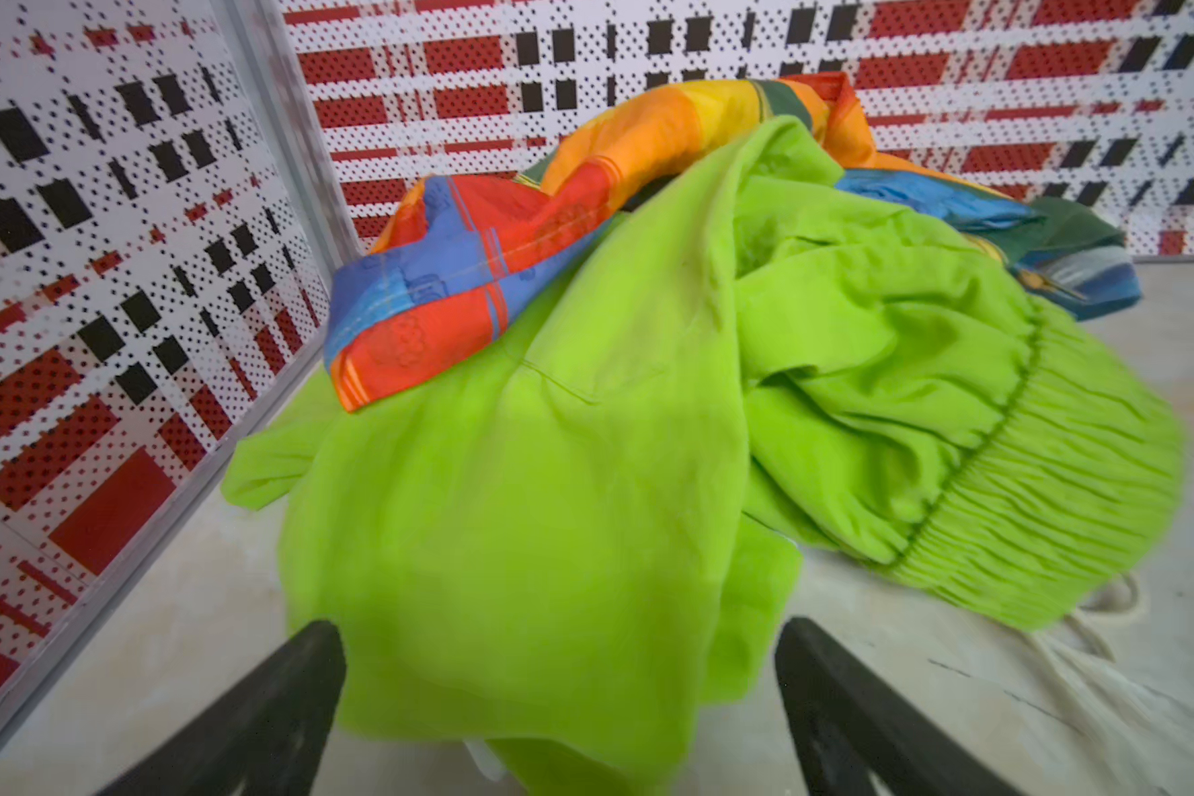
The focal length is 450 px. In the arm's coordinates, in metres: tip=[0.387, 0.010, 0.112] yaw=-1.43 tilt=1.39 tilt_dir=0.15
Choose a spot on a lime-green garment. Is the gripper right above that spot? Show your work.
Lime-green garment: pixel (788, 366)
Spot straight below the gripper: (569, 741)
Offset right in the picture: about 0.076 m
Offset up in the picture: about 0.071 m
Picture right, in the arm's axes = (cos(yaw), sin(yaw)) = (cos(-1.43), sin(-1.43)) = (0.140, -0.990)
Picture up, in the arm's axes = (-sin(yaw), cos(yaw)) = (0.990, 0.140)
Move = offset right * picture right + offset up * picture up = 0.076 * (0.140, -0.990) + 0.071 * (0.990, 0.140) = (0.081, -0.065) m
Goal = tip + move = (0.387, 0.010) + (0.081, -0.065) = (0.468, -0.055) m
Length of the move = sqrt(0.081^2 + (-0.065)^2) = 0.104 m
Lined up (within 0.02 m)? 0.104 >= 0.02, so no
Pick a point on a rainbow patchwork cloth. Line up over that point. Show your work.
Rainbow patchwork cloth: pixel (479, 239)
Spot straight below the gripper: (569, 741)
Offset right in the picture: about -0.021 m
Offset up in the picture: about 0.114 m
Picture right, in the arm's axes = (cos(yaw), sin(yaw)) = (cos(-1.43), sin(-1.43)) = (0.140, -0.990)
Picture up, in the arm's axes = (-sin(yaw), cos(yaw)) = (0.990, 0.140)
Move = offset right * picture right + offset up * picture up = -0.021 * (0.140, -0.990) + 0.114 * (0.990, 0.140) = (0.110, 0.037) m
Goal = tip + move = (0.387, 0.010) + (0.110, 0.037) = (0.497, 0.047) m
Length of the move = sqrt(0.110^2 + 0.037^2) = 0.116 m
Lined up before moving (within 0.02 m)? 0.116 >= 0.02, so no
